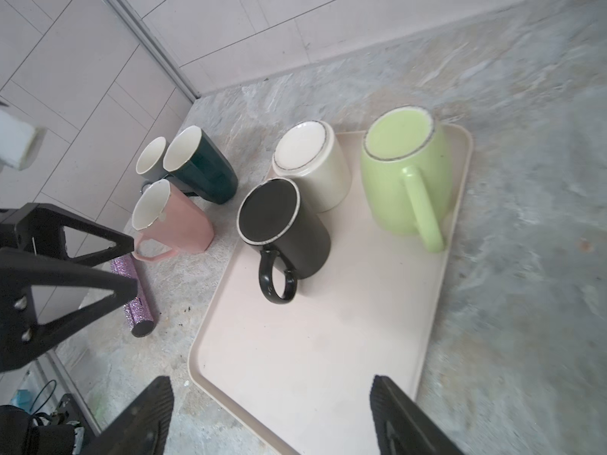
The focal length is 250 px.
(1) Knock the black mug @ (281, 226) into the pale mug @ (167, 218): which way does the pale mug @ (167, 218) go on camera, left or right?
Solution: Left
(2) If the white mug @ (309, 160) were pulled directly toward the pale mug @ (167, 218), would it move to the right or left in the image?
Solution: Left
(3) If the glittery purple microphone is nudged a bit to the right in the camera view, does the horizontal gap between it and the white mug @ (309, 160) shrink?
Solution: Yes
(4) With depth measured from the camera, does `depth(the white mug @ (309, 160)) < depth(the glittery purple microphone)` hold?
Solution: Yes
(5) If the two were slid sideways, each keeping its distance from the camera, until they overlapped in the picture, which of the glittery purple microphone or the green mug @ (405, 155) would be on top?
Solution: The green mug
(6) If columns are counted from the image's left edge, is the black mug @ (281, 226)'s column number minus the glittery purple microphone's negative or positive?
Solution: Positive
